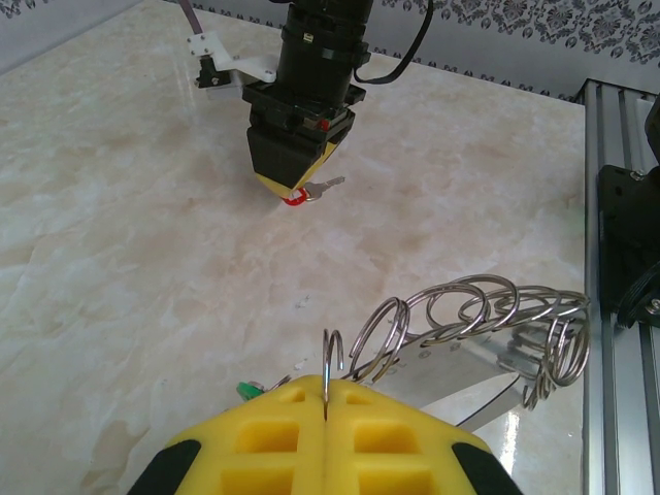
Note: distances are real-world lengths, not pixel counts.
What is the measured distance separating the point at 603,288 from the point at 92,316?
419 millimetres

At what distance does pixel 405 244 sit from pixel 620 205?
21.7cm

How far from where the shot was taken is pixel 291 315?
318 millimetres

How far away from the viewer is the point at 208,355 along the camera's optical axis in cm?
29.3

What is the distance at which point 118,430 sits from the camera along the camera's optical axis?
0.845ft

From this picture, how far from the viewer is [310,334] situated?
0.308 m

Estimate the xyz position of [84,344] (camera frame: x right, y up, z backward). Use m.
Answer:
(-0.174, -0.068, -0.292)

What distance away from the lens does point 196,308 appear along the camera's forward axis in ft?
1.038

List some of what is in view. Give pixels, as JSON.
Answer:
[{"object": "thin grey metal keyring", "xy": [326, 361]}]

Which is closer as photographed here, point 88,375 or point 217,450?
point 217,450

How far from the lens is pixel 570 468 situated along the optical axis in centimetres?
25.8

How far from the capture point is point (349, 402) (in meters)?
0.080

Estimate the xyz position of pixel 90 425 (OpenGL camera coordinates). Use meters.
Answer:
(-0.150, -0.112, -0.259)

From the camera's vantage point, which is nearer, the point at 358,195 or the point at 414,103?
the point at 358,195

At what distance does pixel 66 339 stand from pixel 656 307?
0.457 m

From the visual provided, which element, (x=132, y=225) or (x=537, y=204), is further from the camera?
(x=537, y=204)

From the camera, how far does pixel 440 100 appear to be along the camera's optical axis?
0.529m

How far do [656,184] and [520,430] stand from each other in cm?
24.5
